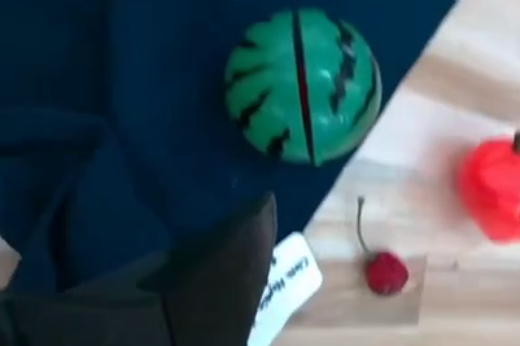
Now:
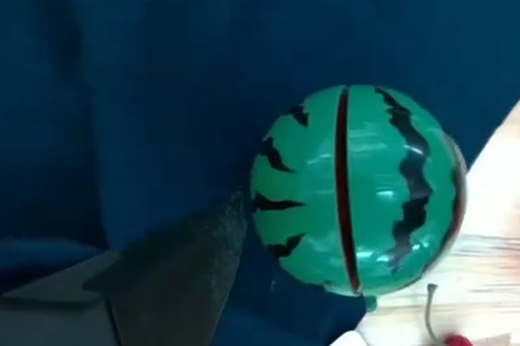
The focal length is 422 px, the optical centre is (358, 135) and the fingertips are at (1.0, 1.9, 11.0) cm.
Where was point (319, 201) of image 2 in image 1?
[282, 69]
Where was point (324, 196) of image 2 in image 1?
[286, 65]
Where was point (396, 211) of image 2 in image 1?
[331, 86]
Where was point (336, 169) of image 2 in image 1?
[295, 50]
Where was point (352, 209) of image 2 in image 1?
[306, 74]
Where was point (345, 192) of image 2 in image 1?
[302, 64]
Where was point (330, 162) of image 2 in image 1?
[290, 46]
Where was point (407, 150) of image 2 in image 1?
[343, 52]
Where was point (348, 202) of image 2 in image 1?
[304, 70]
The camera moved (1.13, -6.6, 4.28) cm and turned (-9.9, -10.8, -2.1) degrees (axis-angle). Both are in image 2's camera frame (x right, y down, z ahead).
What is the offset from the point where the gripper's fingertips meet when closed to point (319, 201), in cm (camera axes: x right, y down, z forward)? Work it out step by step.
Same point in image 1: (282, 69)
Lens distortion: small
With the camera's turn undone = (282, 69) rotated by (9.9, 10.8, 2.1) degrees = (365, -8)
Parallax in y = -8 − 201 = -209 px
Pixels from centre = -8 − 135 = -143 px
Depth = (focal length × move down − pixels from centre × move ahead) ÷ parallax = (422 × (-6.6) − (-143) × 4.28) ÷ (-209) = (-2785.2 − (-612.04)) ÷ (-209) = -2173.16 ÷ (-209) = 10.4 cm
Right of the camera = (x − centre x) × depth ÷ focal length = (319 − 358) × 10.4 ÷ 422 = -1.0 cm
Down from the camera = (y − centre y) × depth ÷ focal length = (201 − 135) × 10.4 ÷ 422 = 1.6 cm
From the fingertips = (right, down, depth) − fingertips = (-1.0, 1.6, 10.4) − (1.0, 1.9, 11.0) = (-2.0, -0.3, -0.6) cm
Between the fingers? yes
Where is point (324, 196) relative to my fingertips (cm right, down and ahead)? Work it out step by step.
Same point in image 1: (286, 65)
Lens distortion: small
With the camera's turn undone = (286, 65) rotated by (9.9, 10.8, 2.1) degrees = (369, -13)
Parallax in y = -13 − 196 = -209 px
Pixels from centre = -13 − 135 = -148 px
Depth = (focal length × move down − pixels from centre × move ahead) ÷ parallax = (422 × (-6.6) − (-148) × 4.28) ÷ (-209) = (-2785.2 − (-633.44)) ÷ (-209) = -2151.76 ÷ (-209) = 10.3 cm
Right of the camera = (x − centre x) × depth ÷ focal length = (324 − 358) × 10.3 ÷ 422 = -0.8 cm
Down from the camera = (y − centre y) × depth ÷ focal length = (196 − 135) × 10.3 ÷ 422 = 1.5 cm
From the fingertips = (right, down, depth) − fingertips = (-0.8, 1.5, 10.3) − (1.0, 1.9, 11.0) = (-1.8, -0.4, -0.7) cm
Between the fingers? yes
